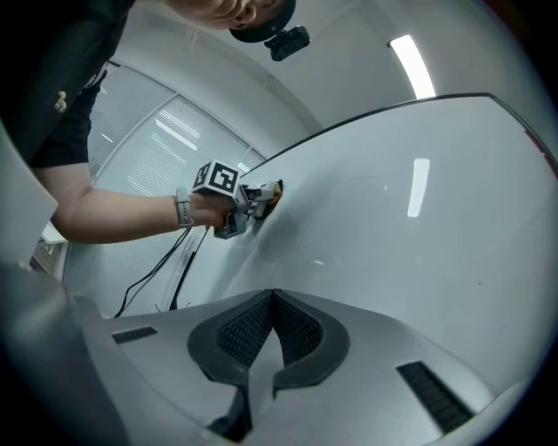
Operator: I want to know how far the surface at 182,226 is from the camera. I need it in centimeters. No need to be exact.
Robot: 21 cm
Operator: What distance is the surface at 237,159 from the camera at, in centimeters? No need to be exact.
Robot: 118 cm
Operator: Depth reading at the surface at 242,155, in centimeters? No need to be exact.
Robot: 120 cm
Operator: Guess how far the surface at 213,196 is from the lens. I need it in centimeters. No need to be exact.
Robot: 25 cm
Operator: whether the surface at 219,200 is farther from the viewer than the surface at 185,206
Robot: yes
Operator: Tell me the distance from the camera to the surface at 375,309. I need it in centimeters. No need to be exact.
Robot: 10 cm
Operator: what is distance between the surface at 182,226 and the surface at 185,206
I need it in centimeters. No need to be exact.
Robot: 4 cm
